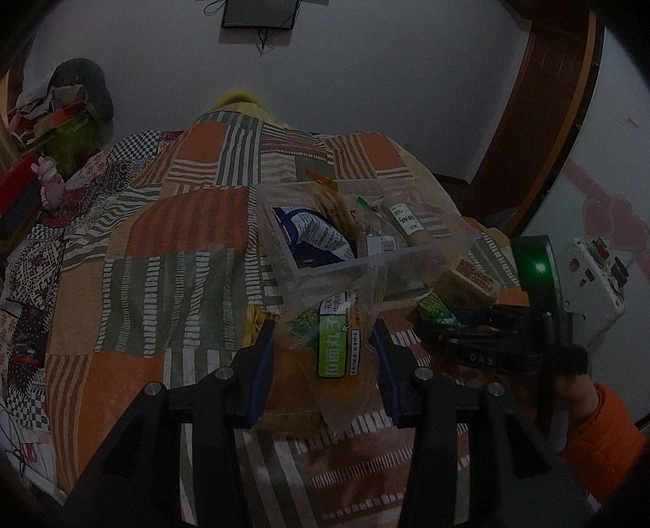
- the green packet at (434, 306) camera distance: 9.5 inches.
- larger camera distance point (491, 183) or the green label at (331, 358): Point (491, 183).
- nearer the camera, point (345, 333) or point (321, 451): Point (345, 333).
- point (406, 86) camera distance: 53.4 inches.
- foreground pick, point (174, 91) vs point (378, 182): Point (378, 182).
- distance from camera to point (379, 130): 63.2 inches.
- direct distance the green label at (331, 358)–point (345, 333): 0.5 inches.
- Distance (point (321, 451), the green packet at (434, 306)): 7.0 inches.
